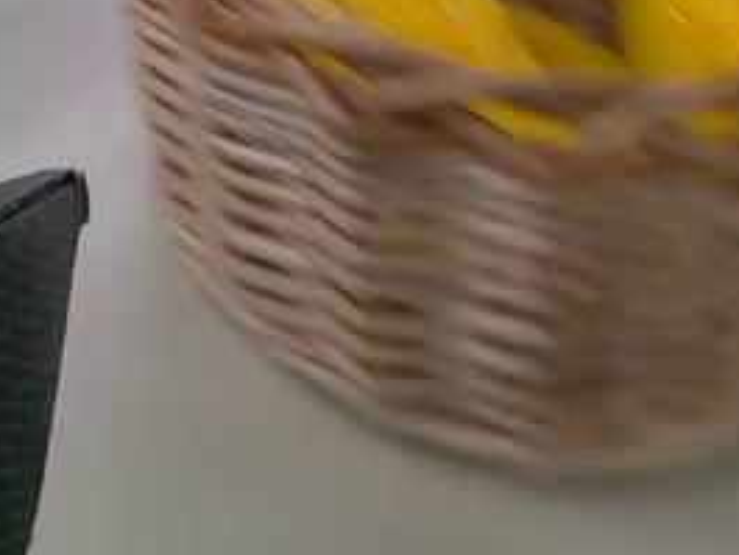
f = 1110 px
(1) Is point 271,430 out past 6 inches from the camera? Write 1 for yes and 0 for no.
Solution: 1
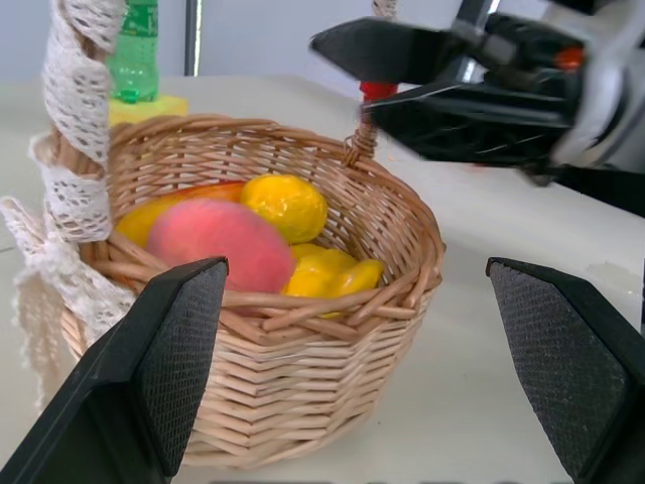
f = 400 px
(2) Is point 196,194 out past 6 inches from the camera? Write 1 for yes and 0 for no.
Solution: 1
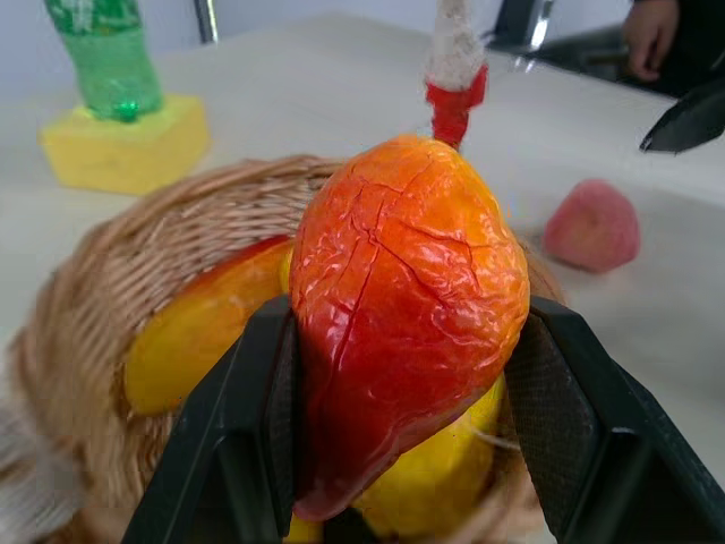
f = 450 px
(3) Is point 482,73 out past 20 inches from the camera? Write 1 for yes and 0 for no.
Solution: 0
